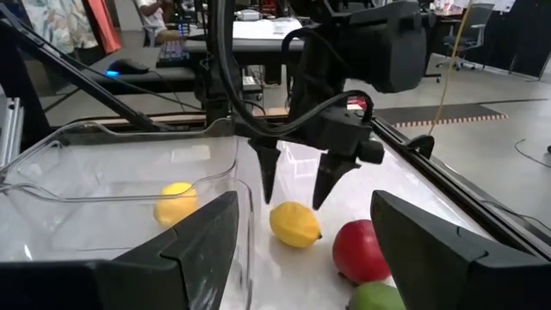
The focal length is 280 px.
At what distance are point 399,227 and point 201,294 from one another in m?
0.06

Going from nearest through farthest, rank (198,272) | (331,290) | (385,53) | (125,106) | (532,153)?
1. (198,272)
2. (385,53)
3. (331,290)
4. (125,106)
5. (532,153)

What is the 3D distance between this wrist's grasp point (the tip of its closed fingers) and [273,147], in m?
0.21

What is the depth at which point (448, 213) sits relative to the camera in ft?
1.39

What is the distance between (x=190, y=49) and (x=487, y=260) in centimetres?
116.7

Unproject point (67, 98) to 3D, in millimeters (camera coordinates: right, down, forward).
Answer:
(-2494, -702, 3313)

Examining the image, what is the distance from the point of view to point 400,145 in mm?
603

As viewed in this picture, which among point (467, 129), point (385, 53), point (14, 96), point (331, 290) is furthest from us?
point (467, 129)

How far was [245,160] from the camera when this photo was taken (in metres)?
0.57

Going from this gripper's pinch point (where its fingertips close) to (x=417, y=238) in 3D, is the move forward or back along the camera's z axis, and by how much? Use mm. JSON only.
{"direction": "back", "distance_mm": 34}

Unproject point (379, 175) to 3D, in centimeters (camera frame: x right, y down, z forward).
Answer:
(19.2, 3.4, 52.0)

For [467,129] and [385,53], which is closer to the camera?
[385,53]

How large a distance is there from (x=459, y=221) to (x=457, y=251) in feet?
1.38

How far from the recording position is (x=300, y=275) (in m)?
0.33

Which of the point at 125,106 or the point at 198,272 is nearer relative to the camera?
the point at 198,272

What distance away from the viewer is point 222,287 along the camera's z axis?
0.09 meters

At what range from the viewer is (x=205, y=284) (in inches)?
2.90

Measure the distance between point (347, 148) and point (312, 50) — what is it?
0.11m

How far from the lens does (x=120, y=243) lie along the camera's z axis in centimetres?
36.6

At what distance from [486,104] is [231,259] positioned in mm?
4374

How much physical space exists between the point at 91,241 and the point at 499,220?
0.56 m

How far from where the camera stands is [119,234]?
1.240 feet

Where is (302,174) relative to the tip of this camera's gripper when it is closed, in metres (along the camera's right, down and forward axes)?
(0.039, 0.014, 0.417)

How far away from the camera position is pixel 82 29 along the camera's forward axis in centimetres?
343.8

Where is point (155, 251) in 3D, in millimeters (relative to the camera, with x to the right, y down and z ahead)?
(-27, 21, 63)

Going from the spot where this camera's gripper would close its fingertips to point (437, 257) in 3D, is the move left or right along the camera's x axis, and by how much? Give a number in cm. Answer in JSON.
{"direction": "right", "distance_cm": 2.9}

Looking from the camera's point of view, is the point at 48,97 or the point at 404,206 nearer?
the point at 404,206
